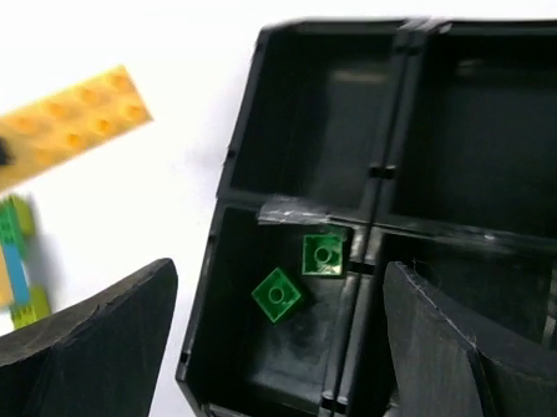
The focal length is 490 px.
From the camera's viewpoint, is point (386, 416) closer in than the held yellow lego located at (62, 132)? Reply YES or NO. NO
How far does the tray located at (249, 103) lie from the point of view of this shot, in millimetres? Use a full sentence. The estimated depth of the tray located at (249, 103) from the camera is 375 millimetres.
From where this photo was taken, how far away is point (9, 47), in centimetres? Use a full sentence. The estimated depth of point (9, 47) from the camera is 64.2 centimetres.
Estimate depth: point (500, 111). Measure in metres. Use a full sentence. From where the picture was taken, point (500, 111) is about 0.378 metres away.
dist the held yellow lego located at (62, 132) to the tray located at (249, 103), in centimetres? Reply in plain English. Straight-line distance, the held yellow lego located at (62, 132) to the tray located at (249, 103): 16.6 centimetres.
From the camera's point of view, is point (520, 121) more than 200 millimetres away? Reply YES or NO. YES
